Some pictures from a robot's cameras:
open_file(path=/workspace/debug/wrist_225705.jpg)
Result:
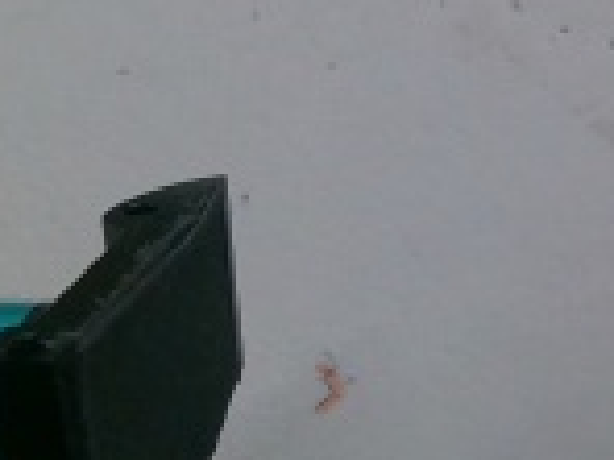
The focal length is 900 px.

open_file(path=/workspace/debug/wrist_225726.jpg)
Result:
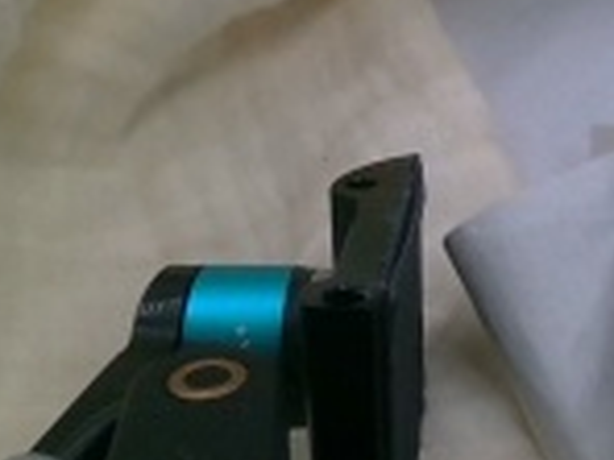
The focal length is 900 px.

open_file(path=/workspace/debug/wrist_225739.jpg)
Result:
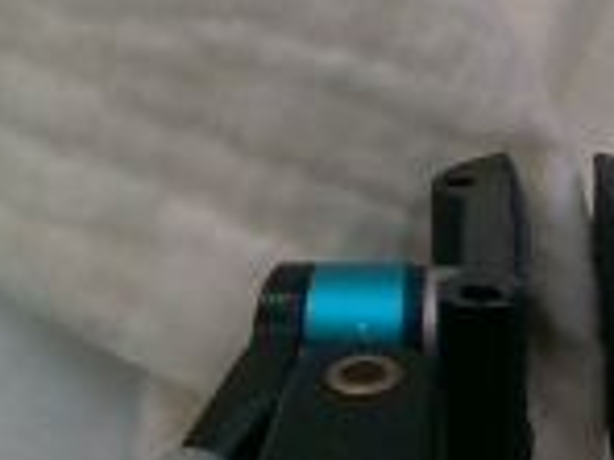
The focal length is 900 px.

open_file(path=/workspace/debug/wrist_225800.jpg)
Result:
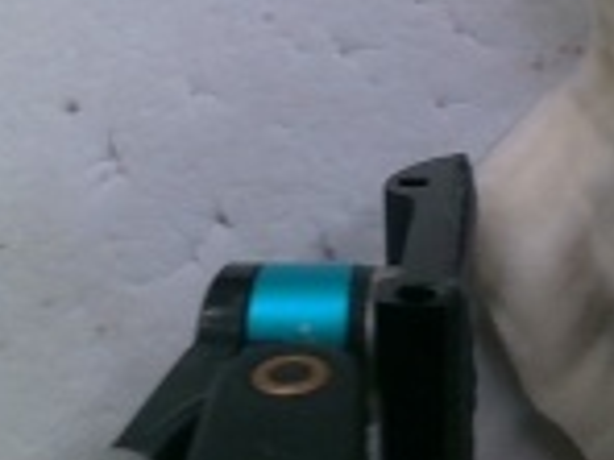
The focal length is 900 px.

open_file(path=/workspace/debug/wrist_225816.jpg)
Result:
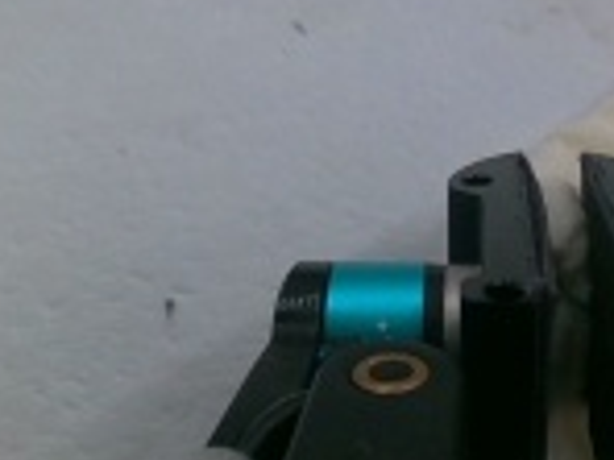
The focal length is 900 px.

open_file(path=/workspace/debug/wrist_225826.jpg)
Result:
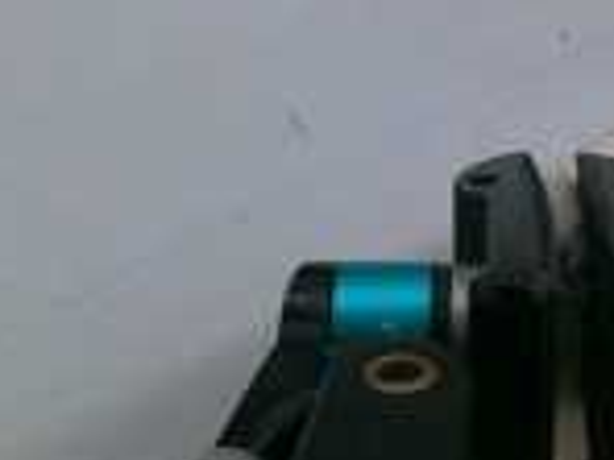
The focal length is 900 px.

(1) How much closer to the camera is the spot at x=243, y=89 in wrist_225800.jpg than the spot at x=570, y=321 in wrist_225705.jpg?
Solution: 5.7 cm.
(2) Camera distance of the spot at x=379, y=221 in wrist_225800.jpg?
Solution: 11.4 cm.
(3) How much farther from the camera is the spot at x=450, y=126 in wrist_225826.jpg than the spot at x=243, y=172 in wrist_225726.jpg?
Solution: 5.5 cm.
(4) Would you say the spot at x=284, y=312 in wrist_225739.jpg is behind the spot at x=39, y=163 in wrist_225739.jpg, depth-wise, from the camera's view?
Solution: No.
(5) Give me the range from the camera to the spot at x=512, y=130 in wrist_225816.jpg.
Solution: 13.0 cm.
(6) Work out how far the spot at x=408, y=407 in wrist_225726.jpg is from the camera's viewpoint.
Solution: 8.0 cm.
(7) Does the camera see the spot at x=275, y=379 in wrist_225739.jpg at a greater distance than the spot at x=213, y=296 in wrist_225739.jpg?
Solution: No.
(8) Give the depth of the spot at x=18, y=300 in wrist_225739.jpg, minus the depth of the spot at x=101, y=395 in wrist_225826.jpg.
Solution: -3.0 cm.
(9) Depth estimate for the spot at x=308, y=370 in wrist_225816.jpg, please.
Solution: 8.2 cm.
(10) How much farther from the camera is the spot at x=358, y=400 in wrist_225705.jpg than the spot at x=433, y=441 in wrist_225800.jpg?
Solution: 10.2 cm.
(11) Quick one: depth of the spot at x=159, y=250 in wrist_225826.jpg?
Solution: 15.9 cm.
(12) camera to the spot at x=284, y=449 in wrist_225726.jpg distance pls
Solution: 6.4 cm.
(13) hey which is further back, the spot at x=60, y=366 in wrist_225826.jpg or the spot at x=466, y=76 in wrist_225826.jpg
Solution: The spot at x=466, y=76 in wrist_225826.jpg.
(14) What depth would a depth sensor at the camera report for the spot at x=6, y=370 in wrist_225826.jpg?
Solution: 14.6 cm.
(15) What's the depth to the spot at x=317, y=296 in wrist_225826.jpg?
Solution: 8.6 cm.
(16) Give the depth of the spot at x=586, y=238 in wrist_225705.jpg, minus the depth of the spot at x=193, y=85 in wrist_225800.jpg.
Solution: 6.9 cm.
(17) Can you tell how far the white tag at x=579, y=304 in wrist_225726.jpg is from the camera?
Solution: 9.0 cm.
